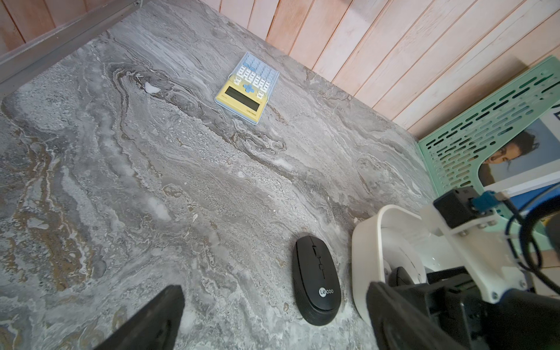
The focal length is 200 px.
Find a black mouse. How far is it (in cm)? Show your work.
Pixel: (313, 271)
Opposite edges: (293, 284), (337, 276)
Apparent size = sqrt((337 - 293)**2 + (284 - 276)**2) = 45 px
Physical size ~ 5.7 cm
Distance = focal length * physical size / apparent size = 200 * 5.7 / 45 = 25.3 cm
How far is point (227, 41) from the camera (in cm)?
42.4
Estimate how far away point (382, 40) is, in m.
0.45
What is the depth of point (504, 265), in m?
0.16
